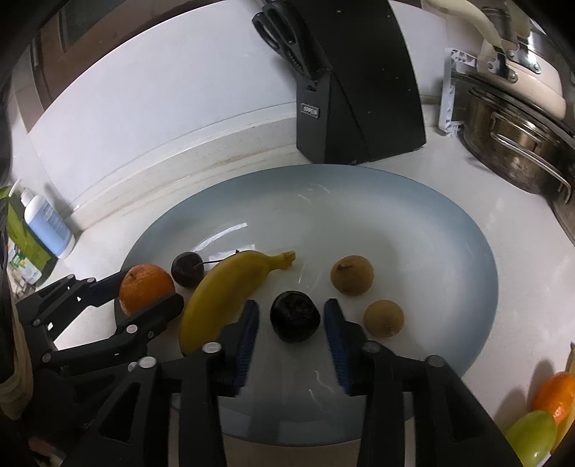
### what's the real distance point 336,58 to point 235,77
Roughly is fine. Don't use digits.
Fifteen centimetres

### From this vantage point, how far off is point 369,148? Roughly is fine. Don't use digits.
Twenty-three centimetres

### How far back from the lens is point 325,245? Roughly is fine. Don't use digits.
Seventeen centimetres

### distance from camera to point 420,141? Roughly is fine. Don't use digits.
Twenty-four centimetres

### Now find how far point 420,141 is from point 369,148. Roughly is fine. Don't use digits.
Ten centimetres

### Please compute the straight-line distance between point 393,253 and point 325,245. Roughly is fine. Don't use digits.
Five centimetres

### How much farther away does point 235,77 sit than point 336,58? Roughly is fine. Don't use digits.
Eight centimetres

